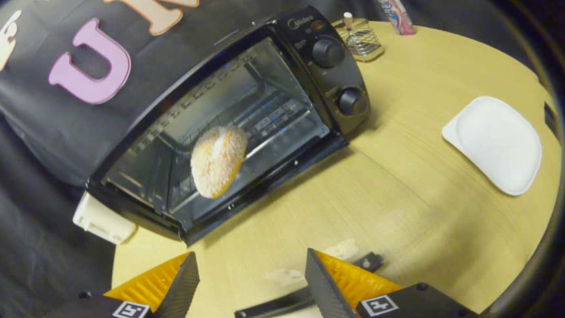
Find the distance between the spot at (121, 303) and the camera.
4.8 cm from the camera.
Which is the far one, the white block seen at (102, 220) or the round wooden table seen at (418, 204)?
The white block, by depth.
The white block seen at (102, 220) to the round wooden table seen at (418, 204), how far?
It's about 61.0 cm.
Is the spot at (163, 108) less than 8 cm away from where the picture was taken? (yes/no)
No.
